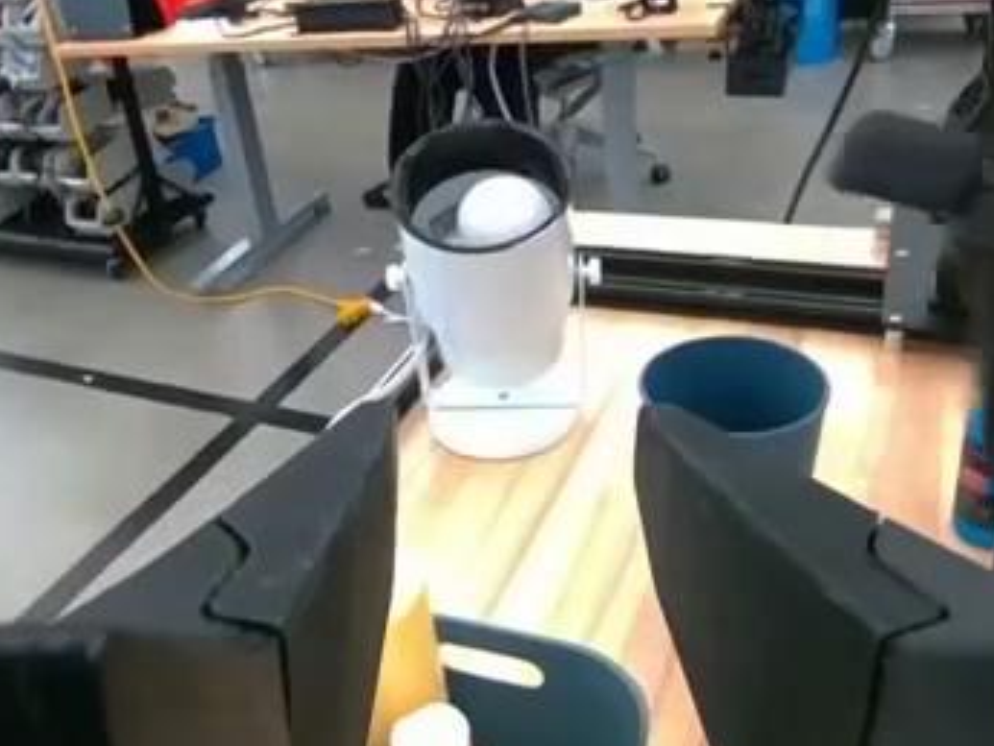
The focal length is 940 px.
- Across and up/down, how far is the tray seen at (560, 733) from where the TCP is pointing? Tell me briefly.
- 39 mm right and 242 mm down, roughly.
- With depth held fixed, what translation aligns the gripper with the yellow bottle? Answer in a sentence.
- Move 19 mm left and 190 mm down.
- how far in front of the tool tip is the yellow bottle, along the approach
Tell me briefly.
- 167 mm ahead.
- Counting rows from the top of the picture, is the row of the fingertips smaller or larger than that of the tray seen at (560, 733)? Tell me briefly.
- The row number is smaller for the fingertips.
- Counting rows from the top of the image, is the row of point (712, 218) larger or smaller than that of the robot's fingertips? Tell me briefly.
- The row number is smaller for point (712, 218).
